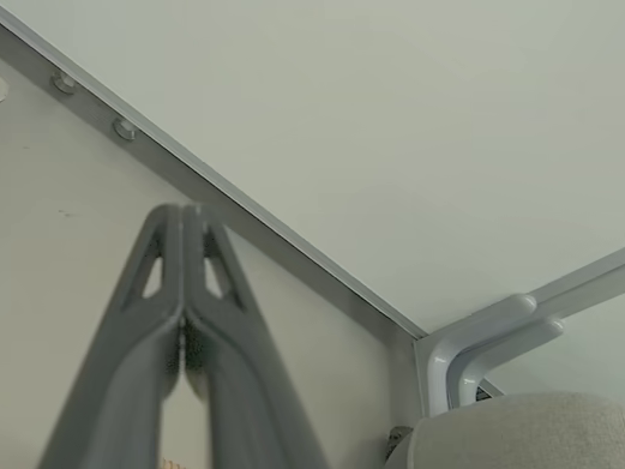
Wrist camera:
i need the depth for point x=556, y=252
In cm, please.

The depth is 86.1 cm.

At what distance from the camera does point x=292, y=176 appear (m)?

0.801 m from the camera.

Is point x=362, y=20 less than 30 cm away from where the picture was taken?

nope

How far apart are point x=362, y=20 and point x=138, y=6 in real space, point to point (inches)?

Around 9.9 in, point to point.

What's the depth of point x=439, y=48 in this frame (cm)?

Its depth is about 68.8 cm.

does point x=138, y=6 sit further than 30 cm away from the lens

yep

